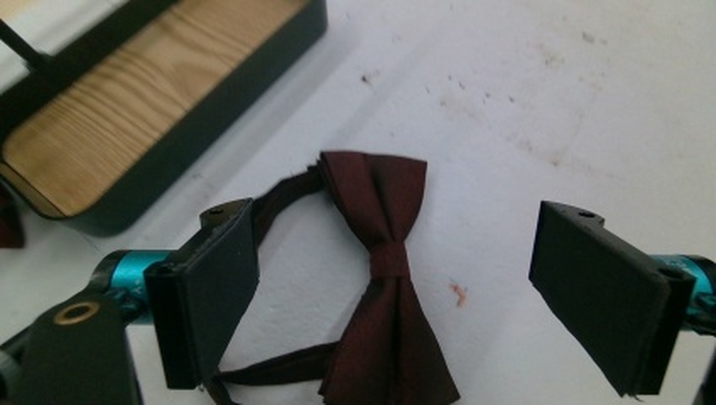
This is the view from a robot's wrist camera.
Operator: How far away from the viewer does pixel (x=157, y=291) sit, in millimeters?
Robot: It's 64 millimeters away.
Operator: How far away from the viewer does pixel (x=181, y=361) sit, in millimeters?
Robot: It's 67 millimeters away.
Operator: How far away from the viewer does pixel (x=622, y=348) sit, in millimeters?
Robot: It's 70 millimeters away.
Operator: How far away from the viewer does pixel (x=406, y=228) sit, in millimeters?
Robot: It's 174 millimeters away.
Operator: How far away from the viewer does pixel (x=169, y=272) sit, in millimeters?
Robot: It's 65 millimeters away.
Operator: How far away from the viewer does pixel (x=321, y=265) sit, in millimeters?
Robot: It's 180 millimeters away.
